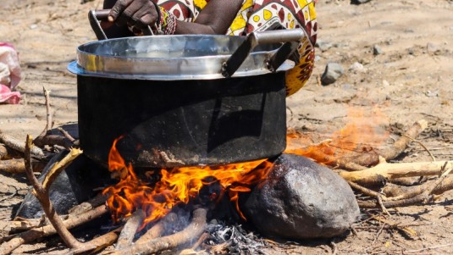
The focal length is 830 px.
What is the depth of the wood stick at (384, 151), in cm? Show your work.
Edges: (339, 168), (427, 123)
Physical span ≈ 34.3 cm
Apparent span = √((427 − 339)² + (168 − 123)²) = 99 px
Distance from the camera = focal length × physical span ÷ apparent span = 830 × 34.3 ÷ 99 = 287.6 cm
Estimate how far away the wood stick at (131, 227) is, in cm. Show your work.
Edges: (139, 210), (121, 249)
Physical span ≈ 10.9 cm
Apparent span = √((139 − 121)² + (249 − 210)²) = 43 px
Distance from the camera = focal length × physical span ÷ apparent span = 830 × 10.9 ÷ 43 = 210.4 cm
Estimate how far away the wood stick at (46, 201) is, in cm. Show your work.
Edges: (26, 136), (78, 248)
Physical span ≈ 29.8 cm
Apparent span = √((78 − 26)² + (248 − 136)²) = 123 px
Distance from the camera = focal length × physical span ÷ apparent span = 830 × 29.8 ÷ 123 = 201.1 cm
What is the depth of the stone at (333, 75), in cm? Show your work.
Edges: (330, 62), (330, 84)
Physical span ≈ 11.0 cm
Apparent span = 84 − 62 = 22 px
Distance from the camera = focal length × physical span ÷ apparent span = 830 × 11.0 ÷ 22 = 415.0 cm
